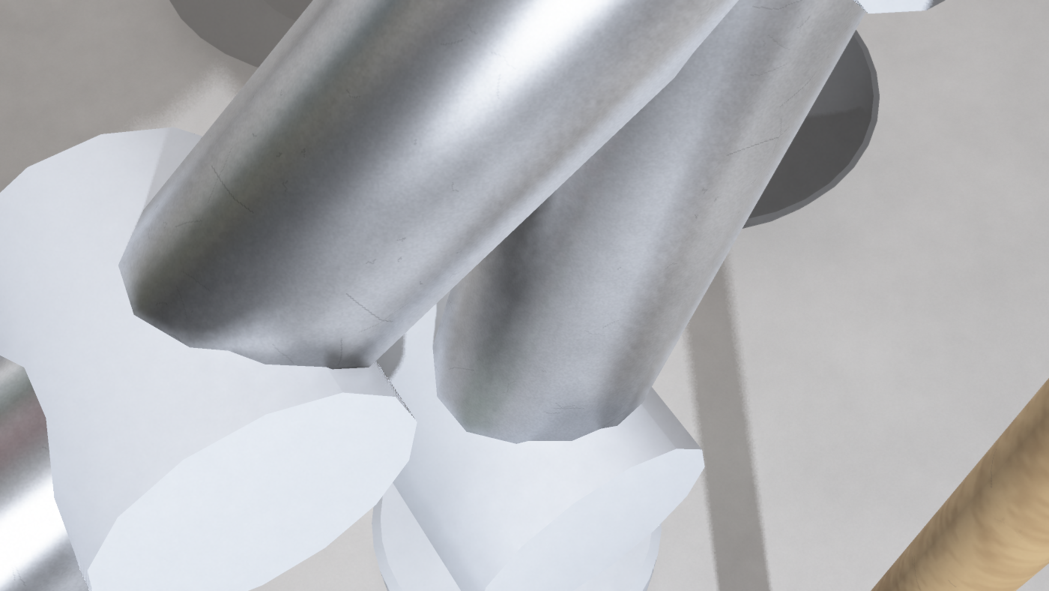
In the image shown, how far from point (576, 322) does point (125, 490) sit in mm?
117

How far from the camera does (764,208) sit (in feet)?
1.810

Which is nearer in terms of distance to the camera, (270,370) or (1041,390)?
(1041,390)

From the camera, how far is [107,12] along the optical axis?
0.656 metres

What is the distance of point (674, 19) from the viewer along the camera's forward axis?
21.6cm

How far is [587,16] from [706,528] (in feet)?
1.060

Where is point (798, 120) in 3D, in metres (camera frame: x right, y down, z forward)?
(0.064, -0.041, 0.262)

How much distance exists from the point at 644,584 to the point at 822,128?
0.263 metres

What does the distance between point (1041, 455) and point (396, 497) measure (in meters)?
0.317

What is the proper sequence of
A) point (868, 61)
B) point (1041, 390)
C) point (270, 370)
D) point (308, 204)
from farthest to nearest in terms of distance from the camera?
1. point (868, 61)
2. point (270, 370)
3. point (308, 204)
4. point (1041, 390)

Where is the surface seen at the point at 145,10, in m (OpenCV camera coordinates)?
(-0.221, -0.166, 0.656)

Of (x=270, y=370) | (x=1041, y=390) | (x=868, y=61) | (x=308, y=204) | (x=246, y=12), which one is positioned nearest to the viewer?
(x=1041, y=390)

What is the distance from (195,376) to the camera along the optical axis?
258 millimetres

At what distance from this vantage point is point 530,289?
294 mm

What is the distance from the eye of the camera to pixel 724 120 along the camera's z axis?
244mm

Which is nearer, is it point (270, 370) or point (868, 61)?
point (270, 370)

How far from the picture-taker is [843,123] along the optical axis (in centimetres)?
56.8

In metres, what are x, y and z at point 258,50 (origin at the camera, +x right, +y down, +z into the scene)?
(-0.146, -0.134, 0.616)

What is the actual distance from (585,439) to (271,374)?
109mm

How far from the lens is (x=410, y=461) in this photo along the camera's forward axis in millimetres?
356

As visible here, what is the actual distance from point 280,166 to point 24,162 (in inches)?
16.48

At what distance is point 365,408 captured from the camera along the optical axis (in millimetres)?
278
